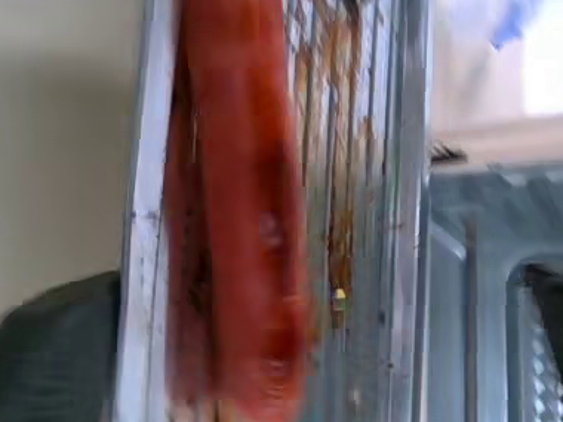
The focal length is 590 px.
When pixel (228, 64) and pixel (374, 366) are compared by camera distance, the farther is pixel (374, 366).
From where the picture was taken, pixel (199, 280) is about 10.9 cm away.
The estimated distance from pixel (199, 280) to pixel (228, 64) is 4.0 cm.
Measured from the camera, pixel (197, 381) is 11.1 cm away.
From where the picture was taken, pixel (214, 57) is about 10.5 cm away.
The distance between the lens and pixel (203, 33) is 10.6 cm.
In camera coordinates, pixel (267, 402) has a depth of 11.2 cm.
